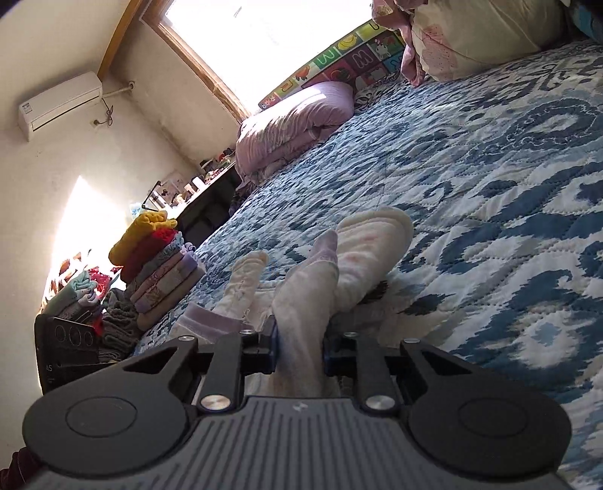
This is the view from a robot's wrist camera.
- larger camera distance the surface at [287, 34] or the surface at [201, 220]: surface at [201, 220]
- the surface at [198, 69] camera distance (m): 1.68
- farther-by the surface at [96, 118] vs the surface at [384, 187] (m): 1.34
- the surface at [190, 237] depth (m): 2.10
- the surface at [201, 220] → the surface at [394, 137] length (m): 1.96
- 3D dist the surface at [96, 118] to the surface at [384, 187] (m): 2.49
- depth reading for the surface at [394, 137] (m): 0.52
